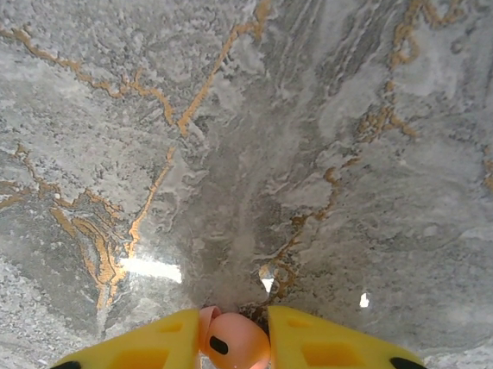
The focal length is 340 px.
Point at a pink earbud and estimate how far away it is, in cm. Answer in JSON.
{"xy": [234, 344], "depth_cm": 8.5}
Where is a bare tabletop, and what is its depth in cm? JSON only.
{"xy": [212, 118], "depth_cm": 7.8}
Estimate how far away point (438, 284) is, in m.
0.082
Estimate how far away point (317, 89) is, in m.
0.072
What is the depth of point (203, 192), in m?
0.085
